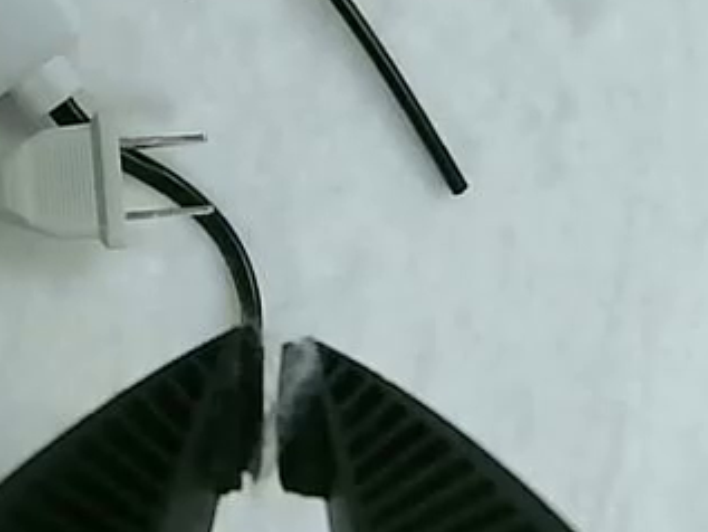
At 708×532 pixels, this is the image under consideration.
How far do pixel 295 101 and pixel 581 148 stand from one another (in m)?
0.057

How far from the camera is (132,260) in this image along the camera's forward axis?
0.193 m

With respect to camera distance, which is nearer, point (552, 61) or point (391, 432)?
point (391, 432)

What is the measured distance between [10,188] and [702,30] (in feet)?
0.442

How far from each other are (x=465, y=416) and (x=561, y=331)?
0.084 feet

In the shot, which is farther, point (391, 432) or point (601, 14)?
point (601, 14)

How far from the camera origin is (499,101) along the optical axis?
19.7cm

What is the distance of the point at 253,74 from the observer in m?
0.191

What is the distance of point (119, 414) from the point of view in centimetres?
11.5

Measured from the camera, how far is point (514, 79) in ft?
0.644

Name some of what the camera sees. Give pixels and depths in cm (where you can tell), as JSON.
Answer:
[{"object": "black cord", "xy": [228, 242]}, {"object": "loose two-prong plug", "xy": [72, 177], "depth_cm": 17.0}]

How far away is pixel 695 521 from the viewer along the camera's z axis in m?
0.212

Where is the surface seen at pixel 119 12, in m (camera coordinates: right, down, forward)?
(-0.044, -0.048, 0.186)

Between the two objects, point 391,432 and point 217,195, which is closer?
point 391,432

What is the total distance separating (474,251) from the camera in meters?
0.200

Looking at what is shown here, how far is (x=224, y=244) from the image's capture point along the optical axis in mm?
193

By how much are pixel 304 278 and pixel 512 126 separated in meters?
0.051

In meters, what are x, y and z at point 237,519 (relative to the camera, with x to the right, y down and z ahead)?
(-0.023, 0.050, 0.202)
